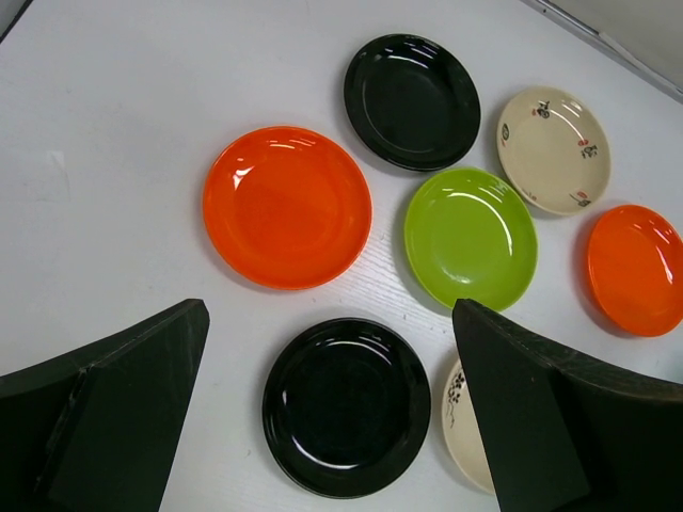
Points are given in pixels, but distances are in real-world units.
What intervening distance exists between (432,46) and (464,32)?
6.4 centimetres

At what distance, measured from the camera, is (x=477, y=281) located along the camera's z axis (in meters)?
0.422

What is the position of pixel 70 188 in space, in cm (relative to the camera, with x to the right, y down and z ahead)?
(-22.6, -6.1, 34.1)

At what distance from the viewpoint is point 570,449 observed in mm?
74

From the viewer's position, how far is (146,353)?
0.346 ft

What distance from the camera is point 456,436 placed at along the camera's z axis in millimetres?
395

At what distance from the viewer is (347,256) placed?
1.264ft

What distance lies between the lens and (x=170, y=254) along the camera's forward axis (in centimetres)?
35.3

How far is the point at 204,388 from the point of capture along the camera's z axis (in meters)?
0.344

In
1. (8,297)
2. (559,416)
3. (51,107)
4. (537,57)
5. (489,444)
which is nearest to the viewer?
(559,416)

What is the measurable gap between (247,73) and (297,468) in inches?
14.11

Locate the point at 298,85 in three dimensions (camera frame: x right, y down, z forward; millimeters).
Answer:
(-45, -173, 409)

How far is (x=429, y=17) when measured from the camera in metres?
0.465

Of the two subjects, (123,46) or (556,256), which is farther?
(556,256)

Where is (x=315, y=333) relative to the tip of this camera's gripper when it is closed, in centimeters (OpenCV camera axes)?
(-1.9, 4.5, 20.8)

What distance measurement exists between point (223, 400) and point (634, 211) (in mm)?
487

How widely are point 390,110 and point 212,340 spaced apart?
281 mm

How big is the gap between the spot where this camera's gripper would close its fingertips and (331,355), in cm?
22.4

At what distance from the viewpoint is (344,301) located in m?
0.386

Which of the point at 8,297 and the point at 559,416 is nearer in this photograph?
the point at 559,416

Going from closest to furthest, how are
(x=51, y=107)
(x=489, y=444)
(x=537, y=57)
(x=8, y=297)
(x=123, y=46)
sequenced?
(x=489, y=444), (x=8, y=297), (x=51, y=107), (x=123, y=46), (x=537, y=57)

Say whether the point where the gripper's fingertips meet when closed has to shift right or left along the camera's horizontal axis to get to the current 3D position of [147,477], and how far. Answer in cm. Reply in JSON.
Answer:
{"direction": "left", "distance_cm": 4.5}

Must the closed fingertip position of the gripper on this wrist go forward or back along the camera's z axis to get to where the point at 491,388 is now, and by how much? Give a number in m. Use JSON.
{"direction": "back", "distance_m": 0.035}

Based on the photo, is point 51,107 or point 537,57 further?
point 537,57

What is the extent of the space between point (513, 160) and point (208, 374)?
38.0 cm

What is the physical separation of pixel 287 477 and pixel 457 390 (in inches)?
6.87

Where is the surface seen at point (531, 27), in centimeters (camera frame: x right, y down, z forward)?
(22.8, -28.6, 50.3)
